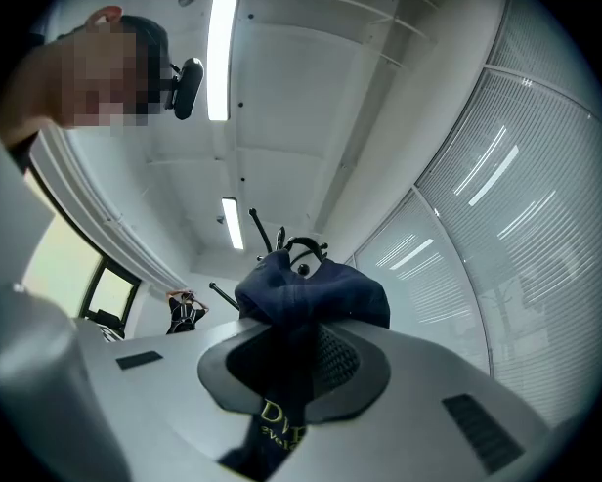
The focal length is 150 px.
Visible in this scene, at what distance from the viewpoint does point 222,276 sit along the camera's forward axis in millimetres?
3029

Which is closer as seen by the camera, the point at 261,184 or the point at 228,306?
the point at 261,184

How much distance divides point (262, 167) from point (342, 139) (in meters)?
1.208

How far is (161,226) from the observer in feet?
6.318

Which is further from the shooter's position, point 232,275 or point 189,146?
point 232,275

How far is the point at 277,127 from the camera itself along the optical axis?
1635 millimetres

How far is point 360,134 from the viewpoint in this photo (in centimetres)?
164.9

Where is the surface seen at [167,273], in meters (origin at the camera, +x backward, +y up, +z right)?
(-1.873, -0.519, -2.160)

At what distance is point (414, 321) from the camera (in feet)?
2.730

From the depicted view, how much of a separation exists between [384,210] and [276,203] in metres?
1.833

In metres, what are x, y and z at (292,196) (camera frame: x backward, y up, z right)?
(-2.488, 0.778, -0.142)

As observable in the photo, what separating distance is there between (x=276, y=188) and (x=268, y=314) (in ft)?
8.171

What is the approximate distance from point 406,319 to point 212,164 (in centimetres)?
282.6

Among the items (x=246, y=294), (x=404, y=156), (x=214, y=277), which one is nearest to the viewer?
(x=246, y=294)

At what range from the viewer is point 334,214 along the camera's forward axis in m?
2.609

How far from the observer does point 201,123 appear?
53.46 inches

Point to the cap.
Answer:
(313, 292)

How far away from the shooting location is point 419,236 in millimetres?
930
